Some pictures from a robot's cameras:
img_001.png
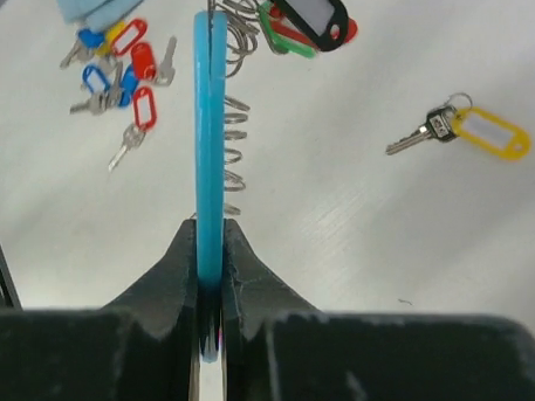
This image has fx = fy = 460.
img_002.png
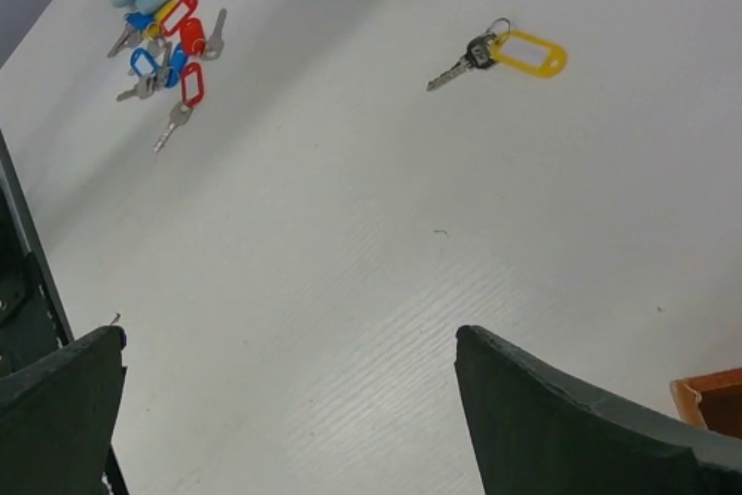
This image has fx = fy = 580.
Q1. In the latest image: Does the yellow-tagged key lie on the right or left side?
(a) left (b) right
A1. b

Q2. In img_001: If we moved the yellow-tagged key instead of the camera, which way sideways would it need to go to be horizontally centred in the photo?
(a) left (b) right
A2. a

